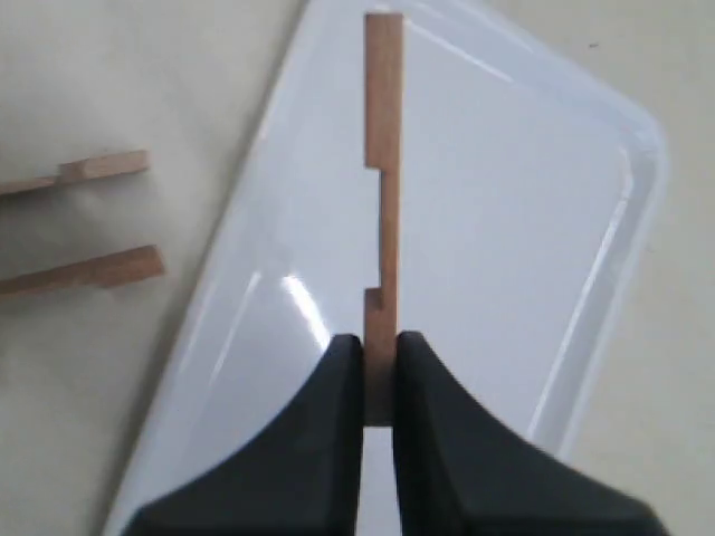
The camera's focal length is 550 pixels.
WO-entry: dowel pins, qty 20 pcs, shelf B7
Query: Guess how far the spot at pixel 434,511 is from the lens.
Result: 0.062 m.
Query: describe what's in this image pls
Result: A black gripper holds a notched brown wooden stick over a shallow white tray, with two more brown pieces lying on a light surface to the left.
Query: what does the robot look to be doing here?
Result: moving a notched wooden piece
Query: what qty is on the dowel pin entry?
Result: 20 pcs
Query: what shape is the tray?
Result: rectangular with rounded corners
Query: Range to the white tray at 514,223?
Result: 0.251 m.
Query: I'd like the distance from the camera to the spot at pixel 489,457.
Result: 0.069 m.
